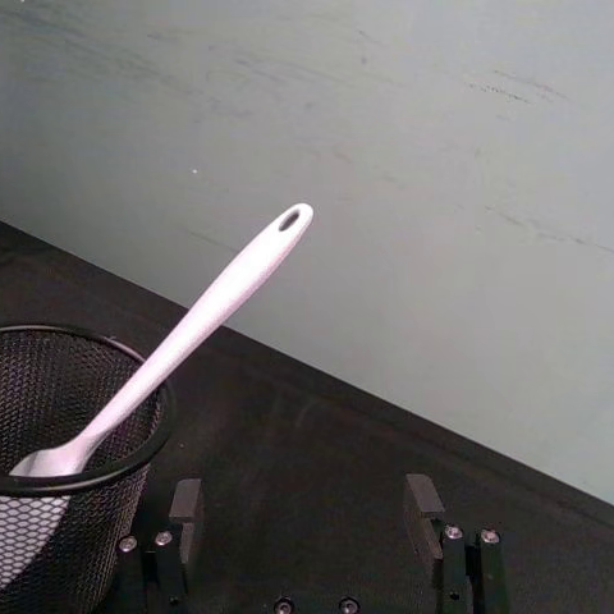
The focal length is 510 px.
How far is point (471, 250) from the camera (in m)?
0.66
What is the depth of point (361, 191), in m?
0.67
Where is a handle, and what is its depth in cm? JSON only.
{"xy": [265, 252], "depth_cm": 18.4}
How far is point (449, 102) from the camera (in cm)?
60.5
